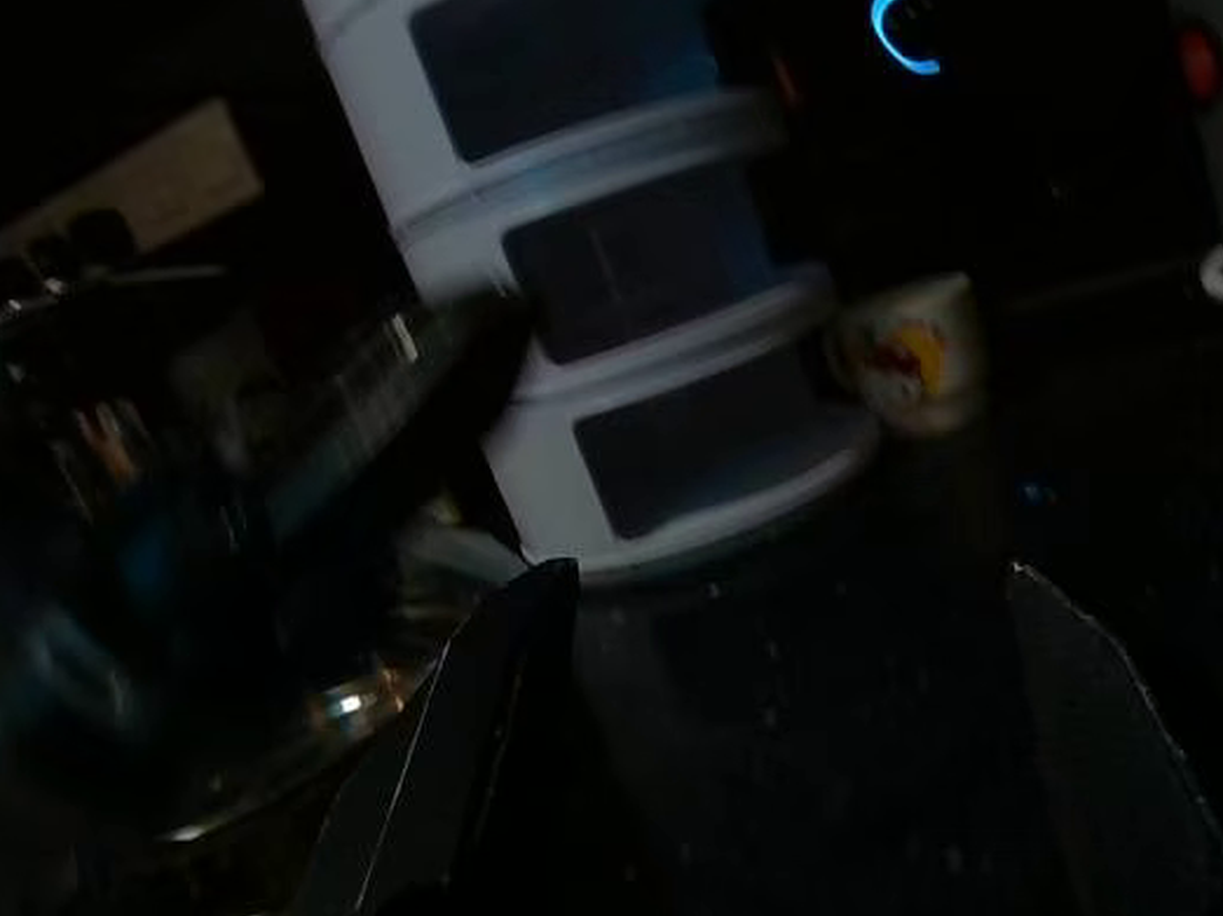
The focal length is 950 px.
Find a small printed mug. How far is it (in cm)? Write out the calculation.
Pixel: (914, 352)
Endpoints: (847, 380), (983, 346)
Span in the image = √((983 − 847)² + (380 − 346)²) = 140 px
Actual span ≈ 8.2 cm
Depth = focal length × actual span ÷ span in the image = 950 × 8.2 ÷ 140 = 55.6 cm
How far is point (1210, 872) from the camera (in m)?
0.067
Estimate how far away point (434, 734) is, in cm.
7.6
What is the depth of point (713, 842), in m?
0.264
